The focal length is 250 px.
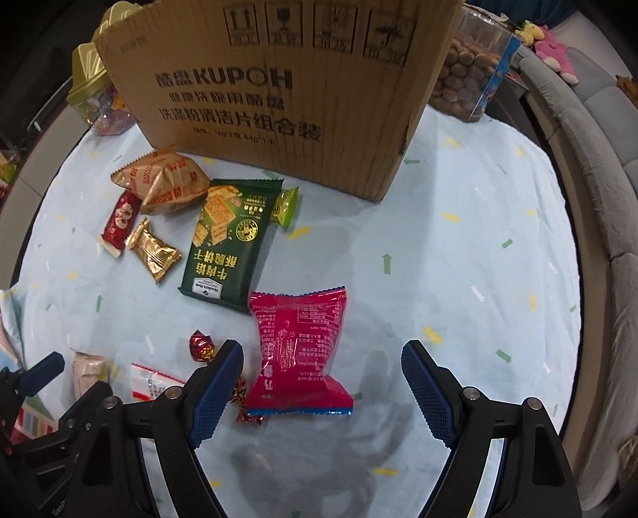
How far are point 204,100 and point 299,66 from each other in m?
0.074

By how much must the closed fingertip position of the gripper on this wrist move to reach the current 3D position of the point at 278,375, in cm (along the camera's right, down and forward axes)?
(-2.2, 1.2, -1.9)

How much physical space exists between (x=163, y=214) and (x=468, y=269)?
9.53 inches

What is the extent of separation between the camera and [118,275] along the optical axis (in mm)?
150

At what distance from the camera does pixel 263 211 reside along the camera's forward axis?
14.6 centimetres

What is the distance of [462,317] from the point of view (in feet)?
0.493

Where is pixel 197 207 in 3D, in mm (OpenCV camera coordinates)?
(-97, -51, 168)

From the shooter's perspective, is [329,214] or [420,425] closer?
[420,425]

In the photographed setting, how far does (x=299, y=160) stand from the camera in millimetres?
154

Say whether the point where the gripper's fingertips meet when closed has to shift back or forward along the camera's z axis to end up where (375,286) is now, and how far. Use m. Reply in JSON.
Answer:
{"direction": "forward", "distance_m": 0.026}

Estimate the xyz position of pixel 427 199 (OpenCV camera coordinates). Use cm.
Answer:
(8.3, -6.0, 17.7)

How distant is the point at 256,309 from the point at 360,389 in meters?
0.078

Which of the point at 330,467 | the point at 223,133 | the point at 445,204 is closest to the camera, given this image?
the point at 330,467

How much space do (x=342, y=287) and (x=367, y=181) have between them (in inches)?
2.80

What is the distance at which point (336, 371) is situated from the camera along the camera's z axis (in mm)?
140

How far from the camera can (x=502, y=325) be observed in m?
0.149

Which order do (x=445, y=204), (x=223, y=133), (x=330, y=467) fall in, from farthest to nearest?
1. (x=445, y=204)
2. (x=223, y=133)
3. (x=330, y=467)

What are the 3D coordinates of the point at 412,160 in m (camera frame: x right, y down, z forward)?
(0.078, -0.099, 0.188)

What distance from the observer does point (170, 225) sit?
0.534ft

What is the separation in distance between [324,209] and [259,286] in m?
0.070

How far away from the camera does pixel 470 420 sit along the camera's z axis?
52mm

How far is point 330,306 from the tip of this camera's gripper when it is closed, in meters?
0.021

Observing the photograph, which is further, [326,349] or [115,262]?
[115,262]

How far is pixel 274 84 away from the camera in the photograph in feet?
0.314

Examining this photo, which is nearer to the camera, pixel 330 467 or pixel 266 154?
pixel 330 467

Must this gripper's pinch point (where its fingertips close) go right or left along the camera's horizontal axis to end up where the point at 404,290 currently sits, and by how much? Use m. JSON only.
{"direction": "right", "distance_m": 0.052}

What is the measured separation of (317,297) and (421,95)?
0.397 ft
